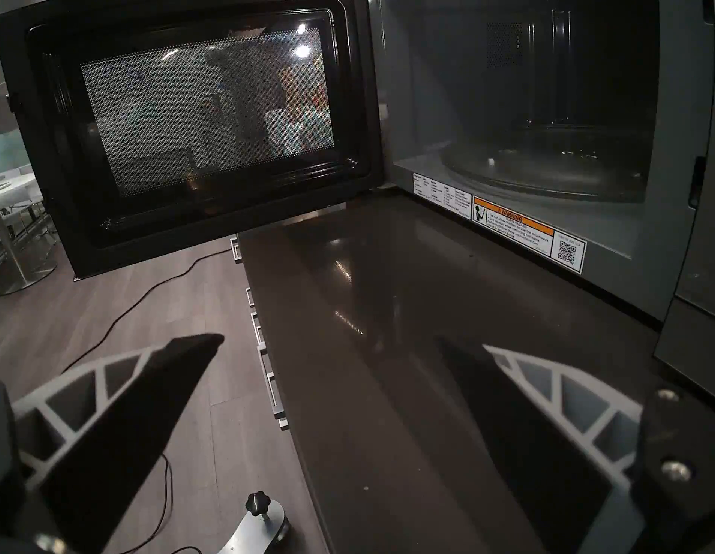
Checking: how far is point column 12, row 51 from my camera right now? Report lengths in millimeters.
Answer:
250 mm
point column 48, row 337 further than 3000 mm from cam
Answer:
nope
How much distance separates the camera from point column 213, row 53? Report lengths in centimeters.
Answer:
36.0 cm
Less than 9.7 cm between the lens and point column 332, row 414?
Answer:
nope
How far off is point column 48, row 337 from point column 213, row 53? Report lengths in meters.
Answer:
2.145 m
